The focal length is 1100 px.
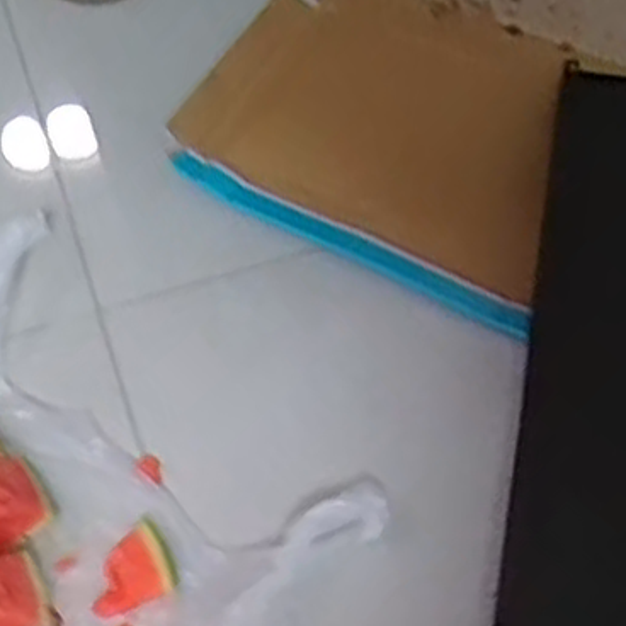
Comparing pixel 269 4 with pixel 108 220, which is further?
pixel 269 4

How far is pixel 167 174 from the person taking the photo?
0.762m

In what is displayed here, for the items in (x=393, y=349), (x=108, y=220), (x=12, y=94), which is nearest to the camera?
(x=393, y=349)

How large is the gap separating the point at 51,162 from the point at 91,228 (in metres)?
0.059

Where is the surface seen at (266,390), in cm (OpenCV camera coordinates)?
(-2.9, 4.7, 67.3)

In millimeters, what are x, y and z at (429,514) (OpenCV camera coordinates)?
(67, 116, 639)

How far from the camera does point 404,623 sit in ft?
1.975

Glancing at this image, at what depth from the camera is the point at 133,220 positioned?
2.439 feet

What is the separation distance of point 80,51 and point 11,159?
12.3 centimetres

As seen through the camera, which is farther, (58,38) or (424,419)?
(58,38)

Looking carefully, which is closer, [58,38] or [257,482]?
[257,482]

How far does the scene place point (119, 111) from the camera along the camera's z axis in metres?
0.798

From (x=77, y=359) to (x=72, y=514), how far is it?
111 millimetres

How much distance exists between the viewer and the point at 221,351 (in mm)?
684

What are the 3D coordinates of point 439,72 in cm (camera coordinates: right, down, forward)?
(9.7, -18.5, 85.4)

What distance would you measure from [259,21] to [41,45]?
172 millimetres

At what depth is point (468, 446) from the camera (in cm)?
65.6

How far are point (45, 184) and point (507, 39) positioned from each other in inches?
14.23

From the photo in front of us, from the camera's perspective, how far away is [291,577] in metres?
0.587

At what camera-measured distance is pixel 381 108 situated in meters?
0.858

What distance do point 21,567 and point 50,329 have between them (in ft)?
0.581

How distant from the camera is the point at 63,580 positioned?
0.602 metres

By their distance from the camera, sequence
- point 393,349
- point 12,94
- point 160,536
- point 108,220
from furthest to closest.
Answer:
1. point 12,94
2. point 108,220
3. point 393,349
4. point 160,536
